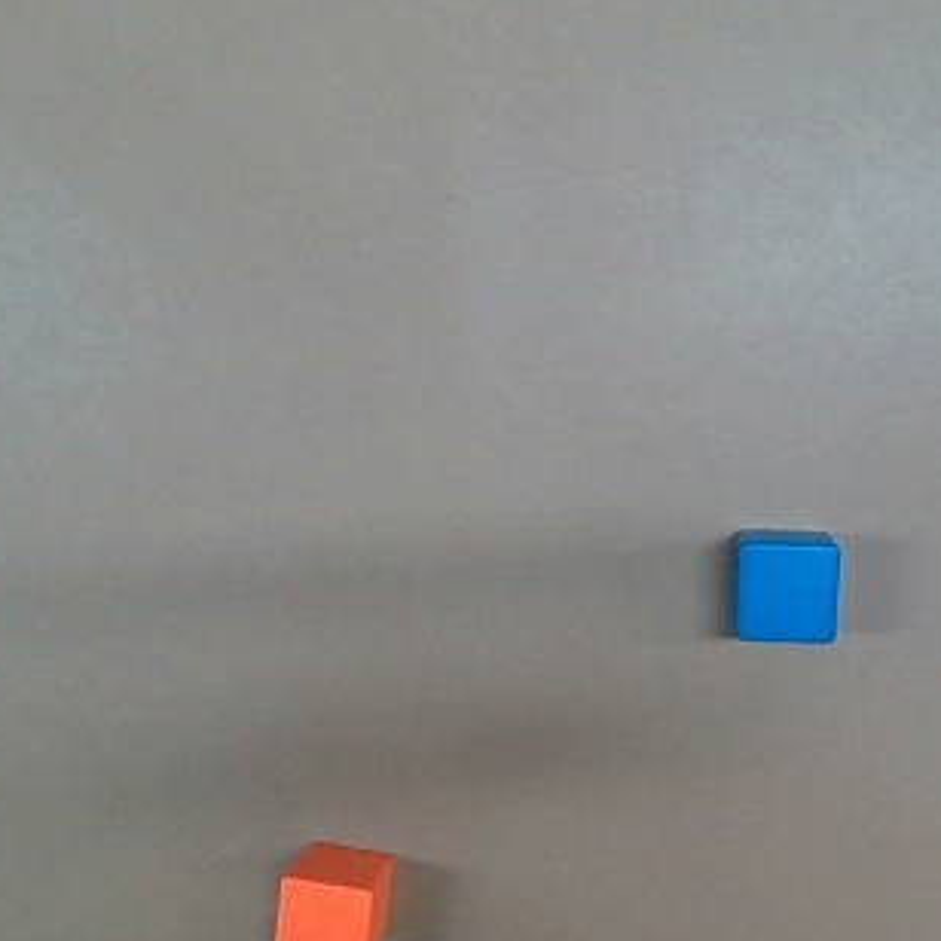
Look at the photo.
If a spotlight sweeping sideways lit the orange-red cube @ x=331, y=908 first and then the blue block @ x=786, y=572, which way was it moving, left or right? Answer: right
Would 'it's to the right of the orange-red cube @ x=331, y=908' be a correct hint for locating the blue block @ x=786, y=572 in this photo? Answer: yes
